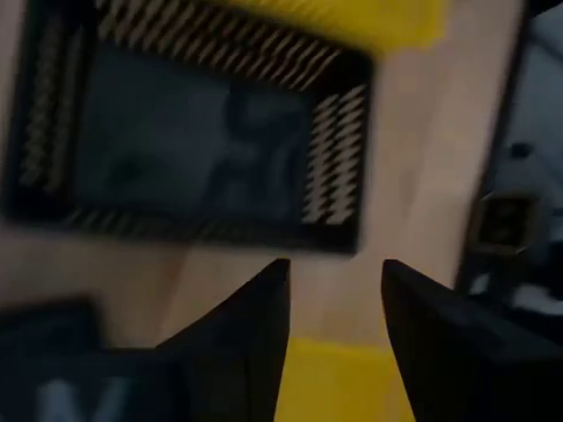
[request] Compute the depth of the surface at x=93, y=239 in camera coordinates. Answer in cm.
[reply] 20.3 cm
[request] The surface at x=35, y=59 vs the surface at x=199, y=73: is the first one farther from the camera?
[reply] no
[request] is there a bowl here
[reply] no
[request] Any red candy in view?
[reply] no
[request] Do you have the black basket in sight?
[reply] yes
